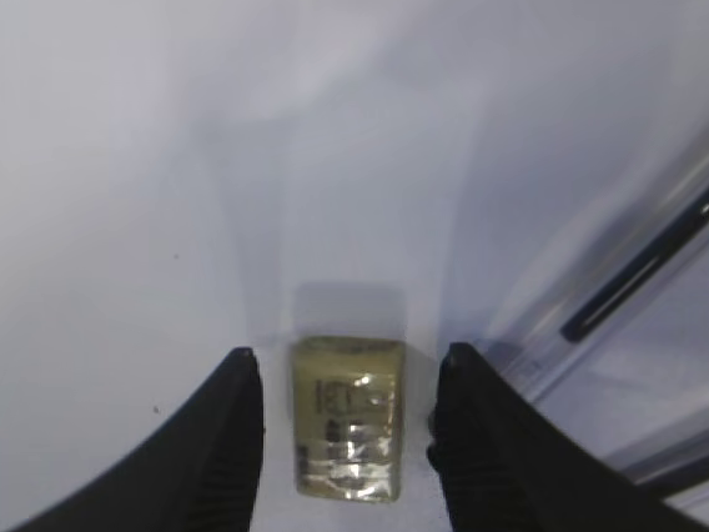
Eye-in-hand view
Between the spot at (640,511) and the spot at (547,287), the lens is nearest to the spot at (640,511).
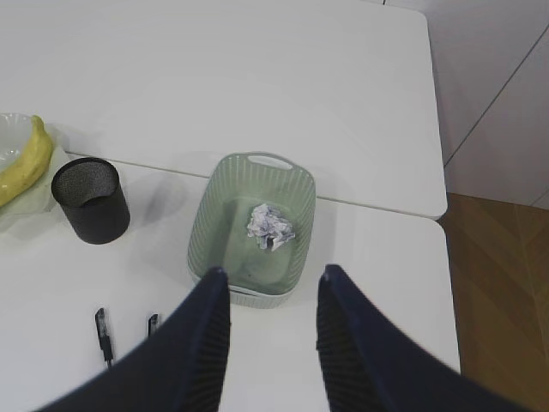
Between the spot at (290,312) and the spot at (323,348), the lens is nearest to the spot at (323,348).
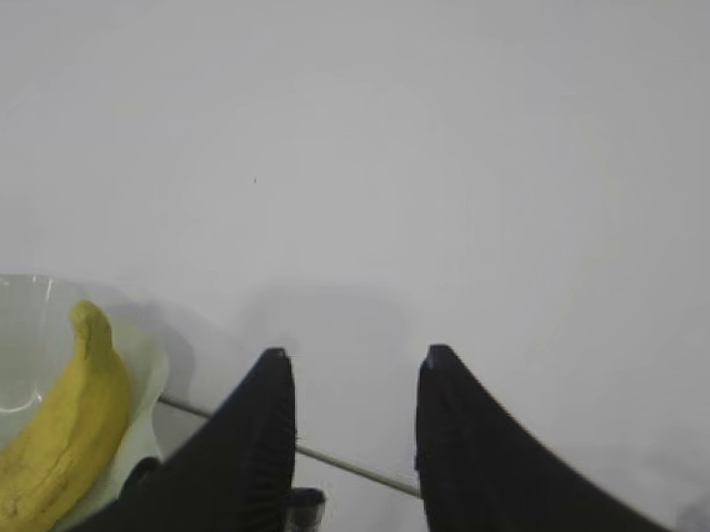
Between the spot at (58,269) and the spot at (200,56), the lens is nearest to the spot at (58,269).
